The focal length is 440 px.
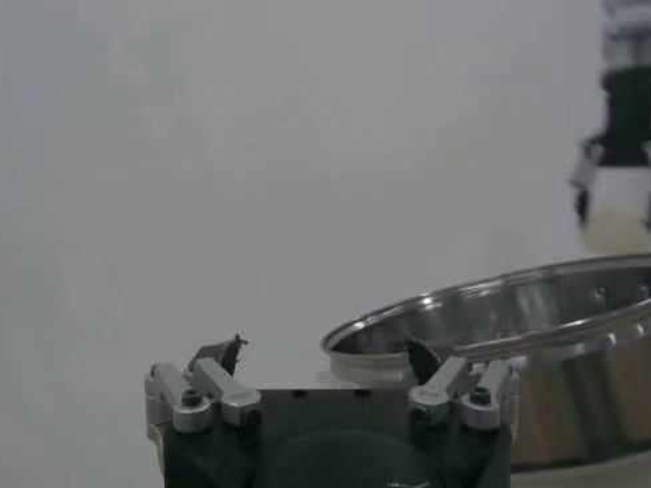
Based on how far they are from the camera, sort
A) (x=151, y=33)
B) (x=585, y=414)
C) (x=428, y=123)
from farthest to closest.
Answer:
(x=428, y=123), (x=151, y=33), (x=585, y=414)

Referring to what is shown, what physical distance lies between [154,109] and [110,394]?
1.244 ft

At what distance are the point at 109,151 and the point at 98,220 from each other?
9.0cm

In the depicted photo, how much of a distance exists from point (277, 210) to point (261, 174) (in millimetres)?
55

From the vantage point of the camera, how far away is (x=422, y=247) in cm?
69.1

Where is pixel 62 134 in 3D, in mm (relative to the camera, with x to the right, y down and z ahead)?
(-333, -138, 531)

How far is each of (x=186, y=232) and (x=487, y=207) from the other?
1.567 ft

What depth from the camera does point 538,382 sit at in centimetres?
23.8

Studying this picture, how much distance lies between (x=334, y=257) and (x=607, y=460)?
0.447 m

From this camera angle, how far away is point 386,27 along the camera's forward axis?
2.247 feet

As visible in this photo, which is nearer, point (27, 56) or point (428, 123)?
point (27, 56)

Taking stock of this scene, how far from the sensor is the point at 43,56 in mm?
525

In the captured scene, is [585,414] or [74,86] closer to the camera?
[585,414]

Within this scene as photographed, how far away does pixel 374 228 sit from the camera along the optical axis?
2.196 feet

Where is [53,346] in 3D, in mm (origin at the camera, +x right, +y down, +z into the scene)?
(-342, 129, 526)

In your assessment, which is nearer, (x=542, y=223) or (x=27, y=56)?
(x=27, y=56)

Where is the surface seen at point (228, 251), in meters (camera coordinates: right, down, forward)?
(-0.134, 0.010, 0.597)

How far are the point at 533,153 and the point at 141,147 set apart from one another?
63.0 cm

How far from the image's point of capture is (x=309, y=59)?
642 millimetres

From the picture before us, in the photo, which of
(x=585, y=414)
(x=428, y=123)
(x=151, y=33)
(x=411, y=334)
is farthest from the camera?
(x=428, y=123)

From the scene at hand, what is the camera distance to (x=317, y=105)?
25.36 inches

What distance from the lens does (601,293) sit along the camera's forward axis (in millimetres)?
420

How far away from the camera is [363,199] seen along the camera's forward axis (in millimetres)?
665
